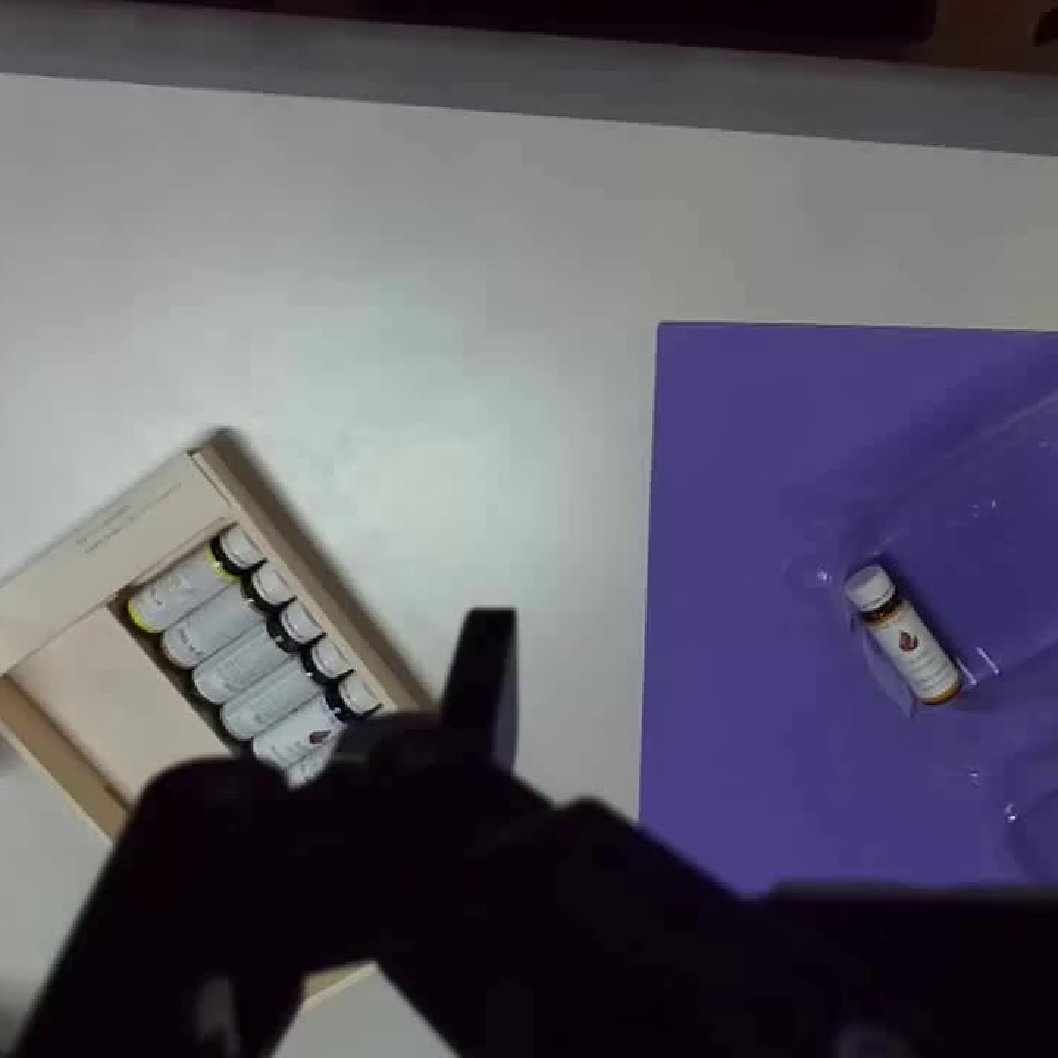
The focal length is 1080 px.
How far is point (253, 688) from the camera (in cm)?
55.5
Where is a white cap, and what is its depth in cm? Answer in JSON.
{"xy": [869, 585], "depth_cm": 52.3}
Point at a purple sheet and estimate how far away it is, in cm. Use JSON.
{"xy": [810, 788], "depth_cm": 59.4}
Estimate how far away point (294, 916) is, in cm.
11.2
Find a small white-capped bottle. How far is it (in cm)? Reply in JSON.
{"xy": [260, 592], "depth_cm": 54.2}
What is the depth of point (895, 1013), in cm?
7.3
